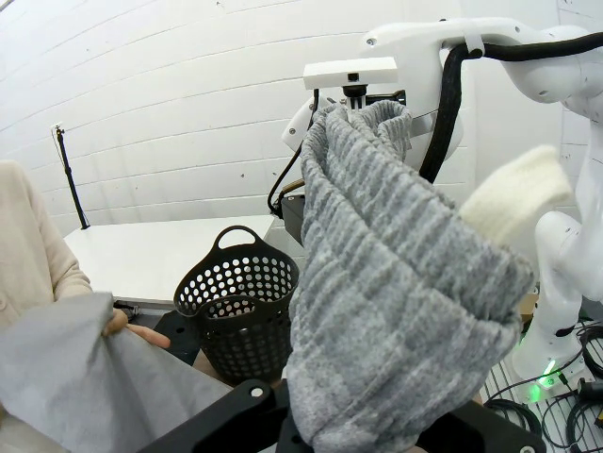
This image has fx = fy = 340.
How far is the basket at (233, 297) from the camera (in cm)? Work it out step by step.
Real size ≈ 26.4 cm
Edges: (207, 357), (289, 257)
Size in pixels = √((289 − 207)² + (357 − 257)²) = 129 px
Depth = focal length × real size / size in pixels = 340 × 26.4 / 129 = 69.6 cm
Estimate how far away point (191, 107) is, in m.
1.599
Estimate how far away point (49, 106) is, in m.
1.650
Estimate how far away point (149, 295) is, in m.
0.947
